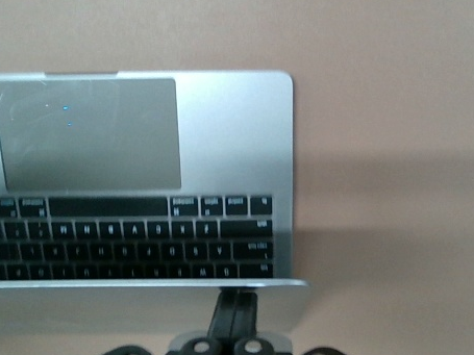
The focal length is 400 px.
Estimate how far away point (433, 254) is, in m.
0.329
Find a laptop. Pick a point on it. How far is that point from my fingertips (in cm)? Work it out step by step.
Where the fingertips would meet: at (239, 317), depth ≈ 16.4 cm
Laptop: at (121, 179), depth ≈ 31.0 cm
Forward = object depth - fingertip depth = 31.0 - 16.4 = 14.6 cm
Right of the fingertips ≈ -10.1 cm
Down from the fingertips ≈ -5.3 cm
Total distance = sqrt(forward^2 + right^2 + down^2) = sqrt(14.6^2 + (-10.1)^2 + (-5.3)^2) = 18.5 cm
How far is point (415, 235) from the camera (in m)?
0.326
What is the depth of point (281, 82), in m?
0.293
